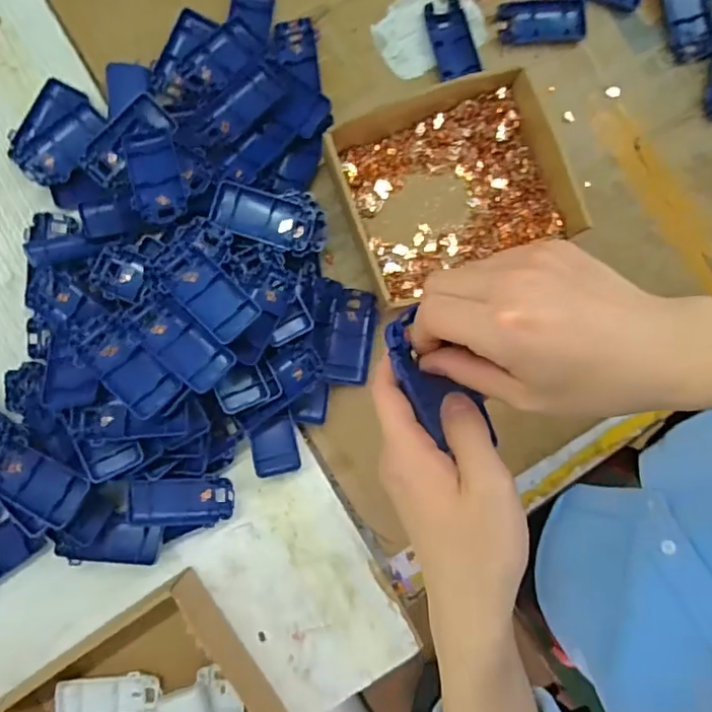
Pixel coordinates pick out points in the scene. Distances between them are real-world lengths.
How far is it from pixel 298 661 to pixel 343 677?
0.047 meters

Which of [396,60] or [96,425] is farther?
[396,60]

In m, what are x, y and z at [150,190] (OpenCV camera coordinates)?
(-0.191, -0.154, 0.557)

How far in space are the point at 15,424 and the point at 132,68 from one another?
36.6cm

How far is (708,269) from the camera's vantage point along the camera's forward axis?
24.21 inches

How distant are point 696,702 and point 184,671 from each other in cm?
44.9

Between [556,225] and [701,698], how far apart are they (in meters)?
0.411

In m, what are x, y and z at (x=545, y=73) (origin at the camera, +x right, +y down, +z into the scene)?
(0.198, -0.294, 0.610)

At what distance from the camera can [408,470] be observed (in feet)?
0.972

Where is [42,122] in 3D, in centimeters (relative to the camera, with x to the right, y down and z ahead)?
(-30.8, -23.0, 59.0)

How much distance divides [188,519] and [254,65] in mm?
440

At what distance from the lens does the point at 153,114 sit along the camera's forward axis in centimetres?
57.8

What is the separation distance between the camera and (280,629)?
584 mm

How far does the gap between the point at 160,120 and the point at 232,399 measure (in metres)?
0.281

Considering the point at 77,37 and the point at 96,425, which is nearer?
the point at 96,425

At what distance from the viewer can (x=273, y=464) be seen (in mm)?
578

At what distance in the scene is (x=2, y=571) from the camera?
0.579 m

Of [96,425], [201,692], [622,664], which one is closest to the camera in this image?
[622,664]

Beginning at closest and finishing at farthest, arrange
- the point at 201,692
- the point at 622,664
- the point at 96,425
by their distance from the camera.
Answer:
the point at 622,664 < the point at 96,425 < the point at 201,692

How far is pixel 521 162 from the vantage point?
601 millimetres

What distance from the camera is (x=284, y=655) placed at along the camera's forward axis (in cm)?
58.2

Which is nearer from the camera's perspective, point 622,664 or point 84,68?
point 622,664

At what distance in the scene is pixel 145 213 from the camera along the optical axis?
1.763ft
